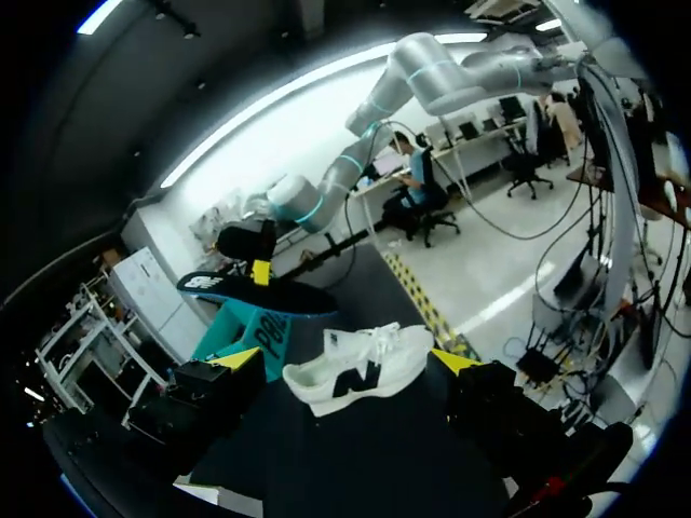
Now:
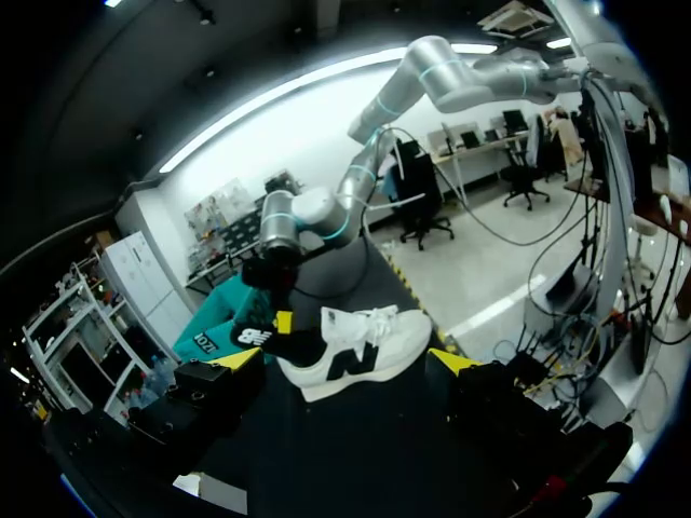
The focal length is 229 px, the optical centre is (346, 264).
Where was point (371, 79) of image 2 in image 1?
[365, 77]
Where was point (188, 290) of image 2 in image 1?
[199, 302]
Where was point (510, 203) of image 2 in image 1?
[513, 193]
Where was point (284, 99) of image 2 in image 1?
[279, 105]
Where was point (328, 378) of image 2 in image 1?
[334, 395]
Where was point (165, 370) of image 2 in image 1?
hidden
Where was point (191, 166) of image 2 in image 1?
[192, 179]
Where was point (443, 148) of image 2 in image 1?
[442, 141]
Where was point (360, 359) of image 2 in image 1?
[363, 378]
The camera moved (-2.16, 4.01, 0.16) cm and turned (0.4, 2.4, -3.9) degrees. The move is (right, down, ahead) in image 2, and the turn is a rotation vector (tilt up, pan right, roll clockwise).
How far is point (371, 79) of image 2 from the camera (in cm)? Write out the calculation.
Same point in image 1: (365, 77)
Lens distortion: too large to triangulate
Depth ≈ 254.1 cm
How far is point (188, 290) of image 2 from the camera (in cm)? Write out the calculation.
Same point in image 1: (199, 302)
Lens distortion: too large to triangulate
Depth ≈ 311.0 cm
